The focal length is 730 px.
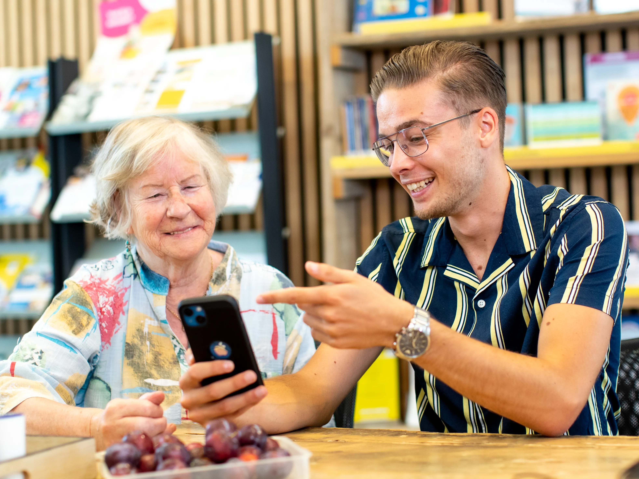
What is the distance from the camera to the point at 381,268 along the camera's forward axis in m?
1.83

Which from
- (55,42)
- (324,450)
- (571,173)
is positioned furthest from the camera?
(55,42)

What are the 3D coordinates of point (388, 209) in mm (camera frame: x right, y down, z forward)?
(332, -142, 3461)

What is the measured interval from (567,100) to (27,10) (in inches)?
120

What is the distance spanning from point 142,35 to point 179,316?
2600 mm

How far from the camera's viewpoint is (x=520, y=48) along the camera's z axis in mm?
3239

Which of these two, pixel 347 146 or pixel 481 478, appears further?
pixel 347 146

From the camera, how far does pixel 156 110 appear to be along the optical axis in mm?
3388

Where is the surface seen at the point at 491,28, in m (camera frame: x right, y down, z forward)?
(0.71, -0.87, 2.99)

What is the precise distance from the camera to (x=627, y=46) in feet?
10.2

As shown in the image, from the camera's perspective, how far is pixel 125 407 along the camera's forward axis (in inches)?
55.1

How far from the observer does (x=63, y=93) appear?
3751 millimetres

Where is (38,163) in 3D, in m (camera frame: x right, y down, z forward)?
(-1.50, -0.41, 3.92)

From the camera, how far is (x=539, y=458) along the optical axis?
4.05 feet

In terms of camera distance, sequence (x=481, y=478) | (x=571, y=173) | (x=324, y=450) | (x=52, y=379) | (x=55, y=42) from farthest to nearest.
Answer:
(x=55, y=42), (x=571, y=173), (x=52, y=379), (x=324, y=450), (x=481, y=478)

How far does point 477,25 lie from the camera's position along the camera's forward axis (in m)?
3.00

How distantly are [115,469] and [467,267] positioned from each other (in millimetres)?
959

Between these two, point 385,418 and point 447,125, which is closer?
point 447,125

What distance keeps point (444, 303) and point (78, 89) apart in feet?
8.73

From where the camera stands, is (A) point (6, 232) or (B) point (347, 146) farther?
(A) point (6, 232)

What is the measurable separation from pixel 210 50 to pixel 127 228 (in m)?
1.81

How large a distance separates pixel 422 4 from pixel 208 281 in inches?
69.3

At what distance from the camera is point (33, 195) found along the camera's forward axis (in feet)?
12.3
